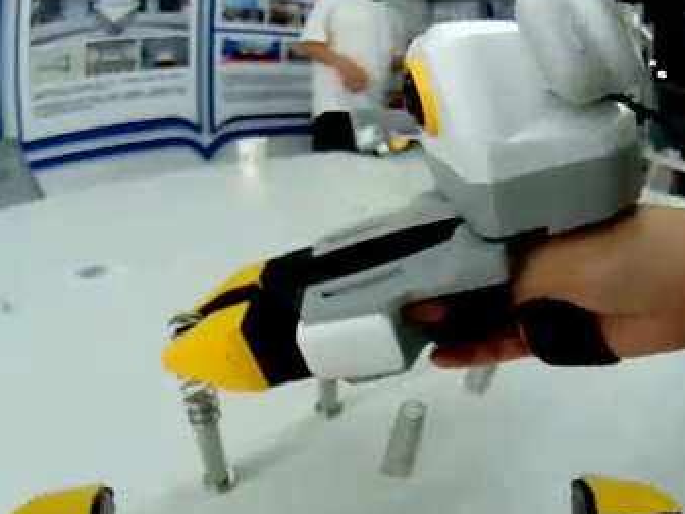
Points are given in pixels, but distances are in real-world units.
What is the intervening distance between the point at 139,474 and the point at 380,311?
0.175 meters

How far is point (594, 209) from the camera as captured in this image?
110mm

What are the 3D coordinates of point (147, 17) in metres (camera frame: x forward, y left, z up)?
(1.774, 0.964, 1.223)

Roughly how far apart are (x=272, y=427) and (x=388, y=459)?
0.239 ft

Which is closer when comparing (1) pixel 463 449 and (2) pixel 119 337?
(1) pixel 463 449

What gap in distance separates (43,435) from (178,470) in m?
0.099

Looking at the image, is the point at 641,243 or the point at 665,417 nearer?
the point at 641,243

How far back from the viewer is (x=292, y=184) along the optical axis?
35.08 inches

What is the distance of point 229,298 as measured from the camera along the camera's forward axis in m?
0.186

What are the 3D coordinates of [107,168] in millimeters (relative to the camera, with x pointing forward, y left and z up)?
(1923, 1183, 465)

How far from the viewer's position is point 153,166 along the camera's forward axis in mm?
2090

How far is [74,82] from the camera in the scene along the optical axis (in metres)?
1.654

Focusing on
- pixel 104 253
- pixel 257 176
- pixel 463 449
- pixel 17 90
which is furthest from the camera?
pixel 17 90

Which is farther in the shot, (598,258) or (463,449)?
(463,449)

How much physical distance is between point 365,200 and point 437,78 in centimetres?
64.7

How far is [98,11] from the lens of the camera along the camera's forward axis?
159.6 centimetres

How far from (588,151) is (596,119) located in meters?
0.011

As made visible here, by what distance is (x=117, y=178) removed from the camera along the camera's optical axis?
1.977 m

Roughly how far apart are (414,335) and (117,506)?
17.4cm

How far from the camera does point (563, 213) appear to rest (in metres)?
0.110

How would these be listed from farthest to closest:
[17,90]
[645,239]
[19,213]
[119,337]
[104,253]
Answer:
[17,90] > [19,213] > [104,253] > [119,337] > [645,239]

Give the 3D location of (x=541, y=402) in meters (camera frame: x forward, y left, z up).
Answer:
(0.258, -0.135, -0.096)

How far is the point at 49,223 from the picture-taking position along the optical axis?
25.31 inches
